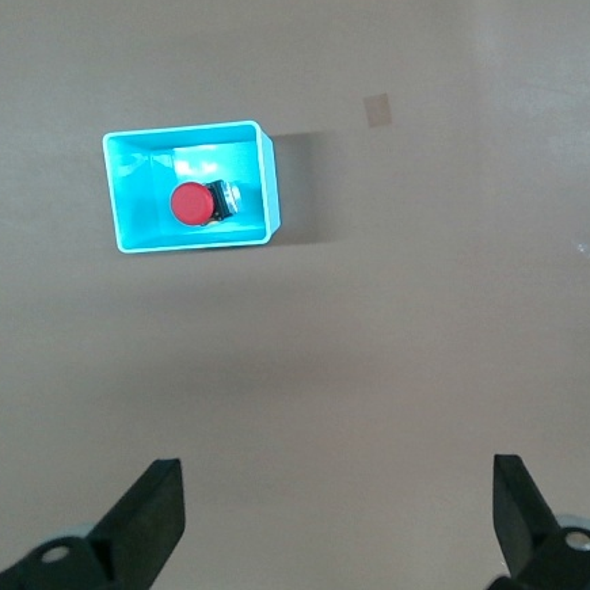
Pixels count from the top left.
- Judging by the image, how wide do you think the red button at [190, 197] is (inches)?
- approx. 1.5 inches
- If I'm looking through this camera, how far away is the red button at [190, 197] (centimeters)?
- approx. 46.3 centimeters
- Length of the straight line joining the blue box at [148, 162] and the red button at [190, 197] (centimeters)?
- approx. 11.0 centimeters
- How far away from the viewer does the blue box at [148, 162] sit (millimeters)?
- approx. 535 millimeters
